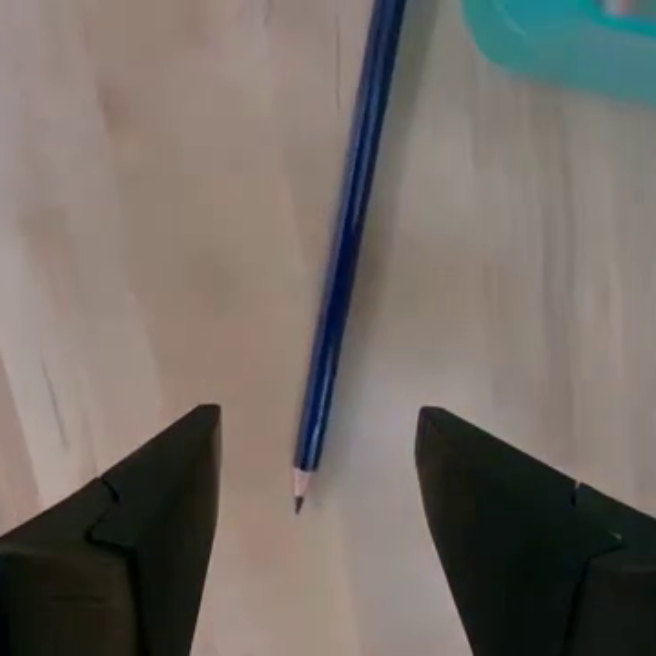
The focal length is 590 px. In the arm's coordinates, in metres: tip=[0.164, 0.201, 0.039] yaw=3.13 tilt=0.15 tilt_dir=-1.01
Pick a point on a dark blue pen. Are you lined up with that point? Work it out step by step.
Dark blue pen: pixel (383, 39)
Going straight down, the gripper lands at: (329, 362)
Gap right in the picture ≈ 0.012 m
Gap up in the picture ≈ 0.080 m
Picture right, in the arm's axes = (cos(yaw), sin(yaw)) = (cos(3.13), sin(3.13)) = (-1.000, 0.012)
Picture up, in the arm's axes = (-sin(yaw), cos(yaw)) = (-0.012, -1.000)
Move = gap right × picture right + gap up × picture up = 0.012 × (-1.000, 0.012) + 0.080 × (-0.012, -1.000) = (-0.013, -0.080) m
Target = tip + move = (0.164, 0.201) + (-0.013, -0.080) = (0.151, 0.121) m
Length of the move = √((-0.013)² + (-0.080)²) = 0.081 m
Lined up (within 0.02 m)? 0.081 ≥ 0.02, so no
